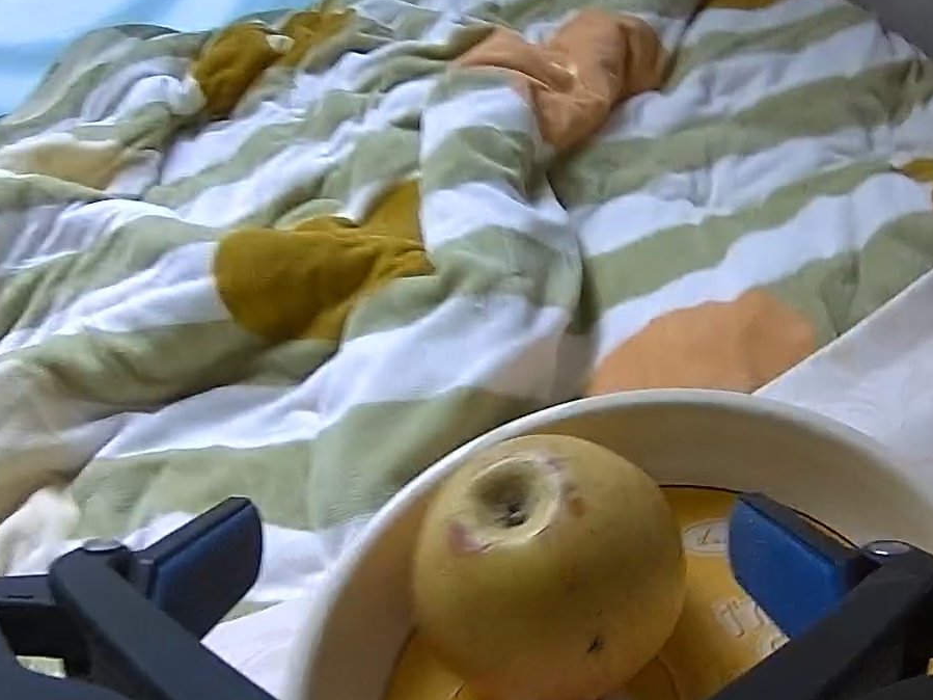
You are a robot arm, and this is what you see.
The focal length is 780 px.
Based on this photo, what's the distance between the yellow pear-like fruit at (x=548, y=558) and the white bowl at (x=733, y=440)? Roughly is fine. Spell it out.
Eighty-two millimetres
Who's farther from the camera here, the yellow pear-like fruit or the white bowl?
The white bowl
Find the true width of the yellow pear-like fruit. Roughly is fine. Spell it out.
Sixty-six millimetres
